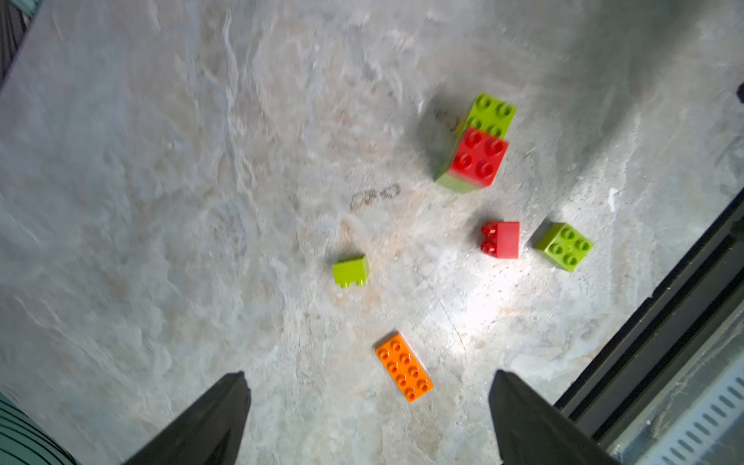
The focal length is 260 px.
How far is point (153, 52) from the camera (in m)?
0.286
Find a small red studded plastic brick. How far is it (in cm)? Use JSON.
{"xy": [479, 155], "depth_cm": 18.9}
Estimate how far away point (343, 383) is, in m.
0.294
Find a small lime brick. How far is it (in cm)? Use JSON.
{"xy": [564, 246], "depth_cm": 24.3}
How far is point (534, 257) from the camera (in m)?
0.265
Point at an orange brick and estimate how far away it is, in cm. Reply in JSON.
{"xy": [407, 372], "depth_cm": 27.7}
